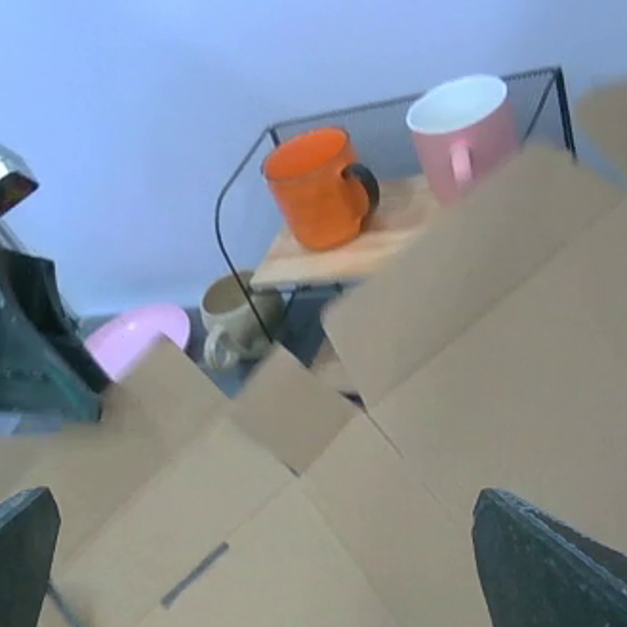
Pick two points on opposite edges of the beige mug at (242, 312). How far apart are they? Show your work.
Real size: about 10.6 cm
Edge pixels: (239, 275), (246, 359)
Apparent size = sqrt((246 - 239)^2 + (359 - 275)^2) = 84 px
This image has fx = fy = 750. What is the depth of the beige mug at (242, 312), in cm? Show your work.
Depth = focal length * real size / apparent size = 750 * 10.6 / 84 = 94.6 cm
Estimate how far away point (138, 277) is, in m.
1.104
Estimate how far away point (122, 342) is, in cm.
106.3
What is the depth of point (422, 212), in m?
0.701
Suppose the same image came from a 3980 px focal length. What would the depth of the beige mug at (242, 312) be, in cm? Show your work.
Depth = focal length * real size / apparent size = 3980 * 10.6 / 84 = 502.2 cm
